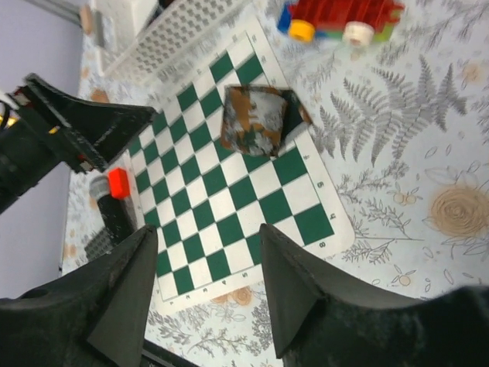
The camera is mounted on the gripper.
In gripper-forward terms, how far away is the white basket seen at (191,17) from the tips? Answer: 40.5 centimetres
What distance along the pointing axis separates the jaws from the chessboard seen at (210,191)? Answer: 22.4 centimetres
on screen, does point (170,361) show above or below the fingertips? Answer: below
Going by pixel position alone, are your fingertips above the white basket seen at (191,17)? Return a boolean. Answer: false
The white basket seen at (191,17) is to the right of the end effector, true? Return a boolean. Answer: false
